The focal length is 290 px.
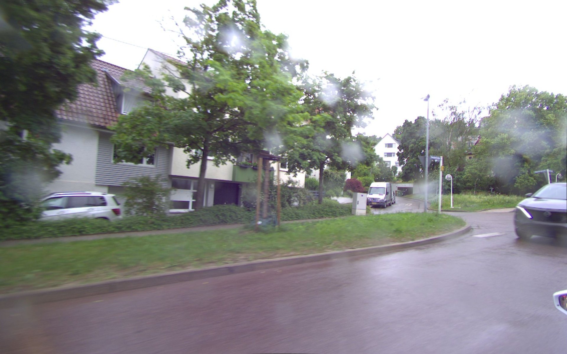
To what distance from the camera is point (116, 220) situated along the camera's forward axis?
964 centimetres

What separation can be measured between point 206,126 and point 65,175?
835cm

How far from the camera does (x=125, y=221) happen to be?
31.9 feet

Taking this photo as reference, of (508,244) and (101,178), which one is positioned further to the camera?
(101,178)

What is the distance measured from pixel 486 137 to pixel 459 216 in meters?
29.9

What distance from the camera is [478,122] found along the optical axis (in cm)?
4220

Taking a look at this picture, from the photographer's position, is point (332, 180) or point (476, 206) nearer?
point (476, 206)

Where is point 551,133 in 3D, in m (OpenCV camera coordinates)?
(29.94, -4.99, 32.76)

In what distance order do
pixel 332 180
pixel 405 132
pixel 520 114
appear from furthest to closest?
pixel 405 132 → pixel 520 114 → pixel 332 180

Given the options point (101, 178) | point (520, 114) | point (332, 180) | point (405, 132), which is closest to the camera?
point (101, 178)

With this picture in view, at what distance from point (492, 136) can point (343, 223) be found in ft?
126

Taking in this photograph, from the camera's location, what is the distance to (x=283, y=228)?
7489 millimetres

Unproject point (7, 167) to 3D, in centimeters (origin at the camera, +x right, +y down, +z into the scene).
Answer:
(-781, -31, 818)

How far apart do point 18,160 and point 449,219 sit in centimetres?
1355

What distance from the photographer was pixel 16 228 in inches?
322

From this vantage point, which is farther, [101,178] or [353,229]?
[101,178]

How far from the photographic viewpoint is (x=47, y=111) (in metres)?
8.26

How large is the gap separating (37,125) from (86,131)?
7.11 m

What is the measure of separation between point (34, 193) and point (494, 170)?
2071 inches

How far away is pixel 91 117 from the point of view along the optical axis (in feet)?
47.1

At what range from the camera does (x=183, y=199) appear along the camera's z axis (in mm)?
21908

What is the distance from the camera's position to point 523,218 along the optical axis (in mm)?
8124

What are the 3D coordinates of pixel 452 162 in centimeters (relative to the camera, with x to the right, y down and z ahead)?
(2619, -250, 4554)
